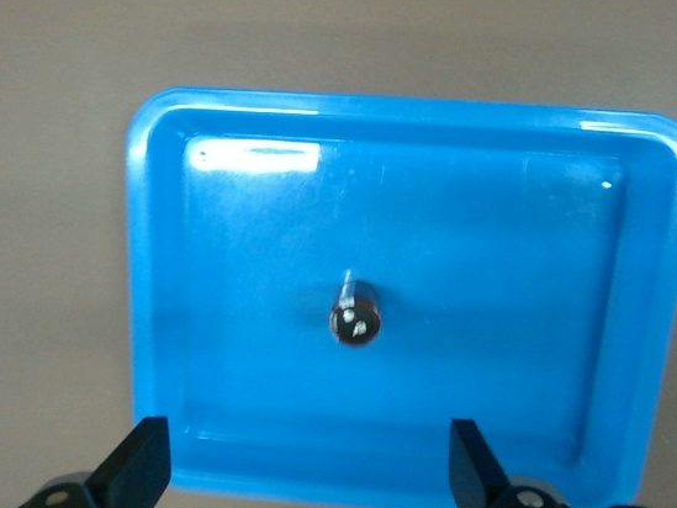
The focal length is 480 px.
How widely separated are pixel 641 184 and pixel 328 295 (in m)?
0.207

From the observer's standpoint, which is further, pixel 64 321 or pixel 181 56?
pixel 64 321

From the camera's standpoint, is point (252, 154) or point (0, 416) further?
point (0, 416)

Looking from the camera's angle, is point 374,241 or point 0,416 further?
point 0,416

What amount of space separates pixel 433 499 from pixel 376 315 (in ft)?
0.458

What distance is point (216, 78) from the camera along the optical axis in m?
0.304

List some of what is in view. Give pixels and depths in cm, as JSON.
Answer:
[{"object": "blue tray", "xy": [164, 274], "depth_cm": 31.1}]

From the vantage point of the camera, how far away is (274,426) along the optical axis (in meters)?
0.341

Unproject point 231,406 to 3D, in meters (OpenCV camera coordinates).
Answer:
(-0.077, 0.109, 0.340)

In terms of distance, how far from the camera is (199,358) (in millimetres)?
334

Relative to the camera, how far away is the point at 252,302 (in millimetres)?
326

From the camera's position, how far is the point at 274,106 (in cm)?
27.5

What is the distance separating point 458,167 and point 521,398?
165mm

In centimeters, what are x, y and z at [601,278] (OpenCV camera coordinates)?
(17.2, 1.6, 31.1)

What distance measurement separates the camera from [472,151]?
0.301 m

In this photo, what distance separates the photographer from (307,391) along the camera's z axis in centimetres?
33.4

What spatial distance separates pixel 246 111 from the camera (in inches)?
10.98

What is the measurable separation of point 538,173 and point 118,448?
0.275 m
